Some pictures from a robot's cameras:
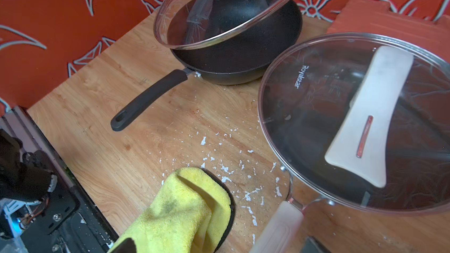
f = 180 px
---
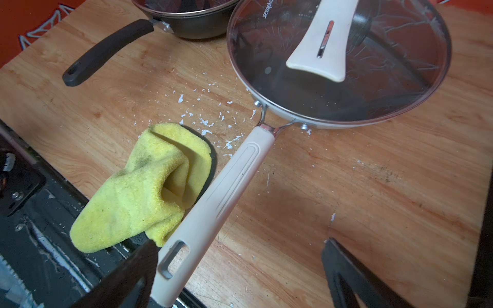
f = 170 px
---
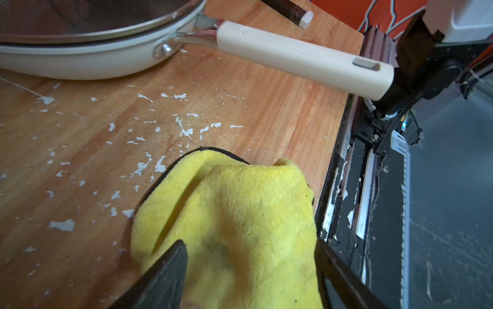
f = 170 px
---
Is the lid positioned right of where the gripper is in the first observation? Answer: Yes.
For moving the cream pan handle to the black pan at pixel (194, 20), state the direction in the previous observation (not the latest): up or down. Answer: up
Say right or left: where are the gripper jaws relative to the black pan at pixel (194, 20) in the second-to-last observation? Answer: right
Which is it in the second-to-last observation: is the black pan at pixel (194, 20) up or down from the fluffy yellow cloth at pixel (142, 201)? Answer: up
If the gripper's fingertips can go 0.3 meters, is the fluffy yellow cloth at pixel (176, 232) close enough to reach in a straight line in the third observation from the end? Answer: Yes.
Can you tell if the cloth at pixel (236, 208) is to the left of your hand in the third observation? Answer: Yes.
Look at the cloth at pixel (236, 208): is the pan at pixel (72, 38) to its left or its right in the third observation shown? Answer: left
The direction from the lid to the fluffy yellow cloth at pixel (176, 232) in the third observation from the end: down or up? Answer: down
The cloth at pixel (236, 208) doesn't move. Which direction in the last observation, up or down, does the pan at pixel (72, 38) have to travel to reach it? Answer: down
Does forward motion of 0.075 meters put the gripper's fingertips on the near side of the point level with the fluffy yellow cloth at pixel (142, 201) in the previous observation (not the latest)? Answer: Yes.
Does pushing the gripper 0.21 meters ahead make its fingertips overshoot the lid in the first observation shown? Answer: Yes.
